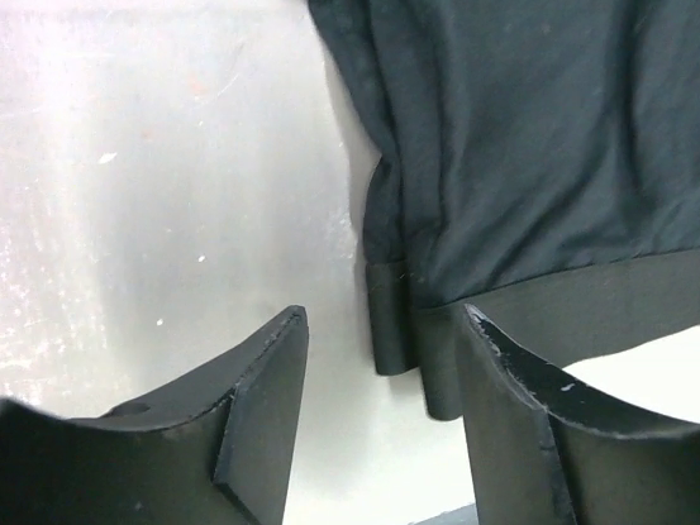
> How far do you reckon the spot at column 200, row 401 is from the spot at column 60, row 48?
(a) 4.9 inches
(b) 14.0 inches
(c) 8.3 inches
a
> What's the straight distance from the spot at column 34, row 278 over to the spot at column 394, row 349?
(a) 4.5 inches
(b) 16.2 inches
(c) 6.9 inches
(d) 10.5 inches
a
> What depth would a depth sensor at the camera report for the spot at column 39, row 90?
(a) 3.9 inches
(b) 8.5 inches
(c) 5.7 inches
c
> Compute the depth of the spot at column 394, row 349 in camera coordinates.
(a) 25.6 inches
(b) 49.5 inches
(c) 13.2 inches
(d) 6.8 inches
d
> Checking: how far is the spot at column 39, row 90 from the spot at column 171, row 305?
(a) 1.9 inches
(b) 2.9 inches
b
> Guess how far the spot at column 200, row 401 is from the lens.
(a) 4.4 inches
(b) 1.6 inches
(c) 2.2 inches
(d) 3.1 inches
d
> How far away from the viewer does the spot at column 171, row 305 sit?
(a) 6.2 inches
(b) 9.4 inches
a
